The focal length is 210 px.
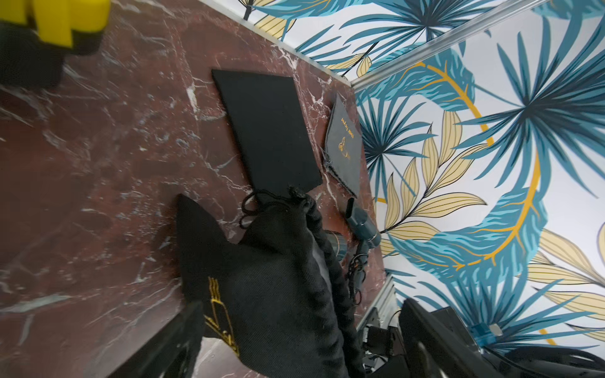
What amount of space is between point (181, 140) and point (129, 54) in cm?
10.8

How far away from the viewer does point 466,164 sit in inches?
26.76

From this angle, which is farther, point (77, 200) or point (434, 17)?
point (434, 17)

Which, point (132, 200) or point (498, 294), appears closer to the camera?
point (132, 200)

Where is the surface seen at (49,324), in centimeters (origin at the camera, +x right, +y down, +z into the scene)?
(-22.5, 11.4, 18.9)

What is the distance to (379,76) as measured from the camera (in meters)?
0.798

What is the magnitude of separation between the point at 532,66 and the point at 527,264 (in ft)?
1.720

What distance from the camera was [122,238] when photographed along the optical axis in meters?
0.234

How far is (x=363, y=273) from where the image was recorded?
583mm

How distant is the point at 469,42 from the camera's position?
0.649 m

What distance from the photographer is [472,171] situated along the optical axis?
673 millimetres

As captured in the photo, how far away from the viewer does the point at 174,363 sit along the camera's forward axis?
7.6 centimetres

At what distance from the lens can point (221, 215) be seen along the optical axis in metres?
0.328

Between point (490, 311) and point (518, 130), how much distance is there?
536 millimetres

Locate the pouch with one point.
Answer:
[278, 277]

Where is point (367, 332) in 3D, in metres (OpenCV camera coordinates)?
(0.190, 0.392, 0.613)

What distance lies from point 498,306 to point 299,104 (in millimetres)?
847

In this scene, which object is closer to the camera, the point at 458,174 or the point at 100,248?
the point at 100,248
